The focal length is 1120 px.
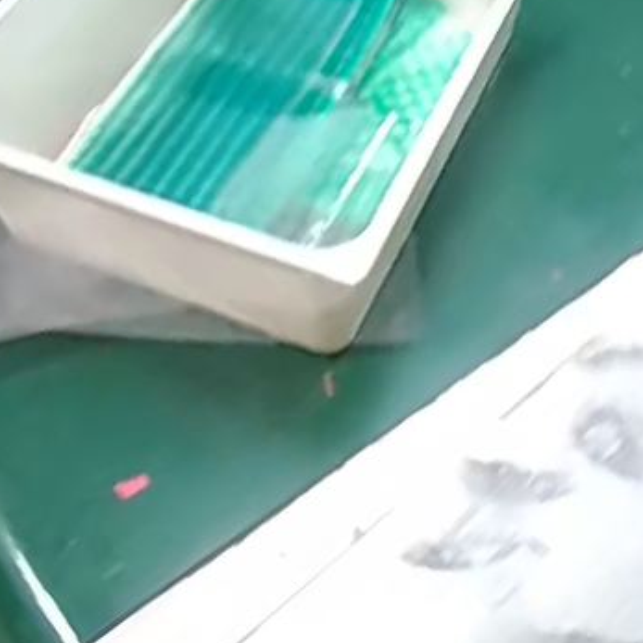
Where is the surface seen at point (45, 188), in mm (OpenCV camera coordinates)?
(-145, -70, 590)

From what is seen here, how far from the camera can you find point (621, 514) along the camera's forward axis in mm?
451

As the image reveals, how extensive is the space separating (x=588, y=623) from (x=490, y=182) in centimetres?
37.6

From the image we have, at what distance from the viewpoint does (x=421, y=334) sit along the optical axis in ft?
2.197

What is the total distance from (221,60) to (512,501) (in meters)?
0.433

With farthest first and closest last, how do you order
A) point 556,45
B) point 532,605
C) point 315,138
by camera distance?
point 556,45, point 315,138, point 532,605

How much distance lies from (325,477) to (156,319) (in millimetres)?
151

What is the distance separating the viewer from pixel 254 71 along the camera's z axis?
768 mm

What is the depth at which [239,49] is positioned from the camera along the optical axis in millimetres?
778

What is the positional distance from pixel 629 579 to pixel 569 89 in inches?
17.08

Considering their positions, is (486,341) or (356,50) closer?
(486,341)

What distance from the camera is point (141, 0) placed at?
0.765m

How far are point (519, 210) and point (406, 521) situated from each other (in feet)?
1.089

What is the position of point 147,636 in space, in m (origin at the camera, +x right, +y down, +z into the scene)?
(-0.087, 0.157, 0.572)

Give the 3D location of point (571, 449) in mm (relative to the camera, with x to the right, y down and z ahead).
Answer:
(105, 53, 467)

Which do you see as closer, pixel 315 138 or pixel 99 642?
pixel 99 642

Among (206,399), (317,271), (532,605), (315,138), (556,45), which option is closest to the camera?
(532,605)

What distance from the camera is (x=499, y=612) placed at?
1.416 feet

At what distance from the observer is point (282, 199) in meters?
0.709

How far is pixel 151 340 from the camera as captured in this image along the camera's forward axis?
2.179 feet

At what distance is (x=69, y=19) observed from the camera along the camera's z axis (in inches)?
28.03

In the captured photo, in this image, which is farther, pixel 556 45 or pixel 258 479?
pixel 556 45

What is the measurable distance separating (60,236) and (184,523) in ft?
0.582
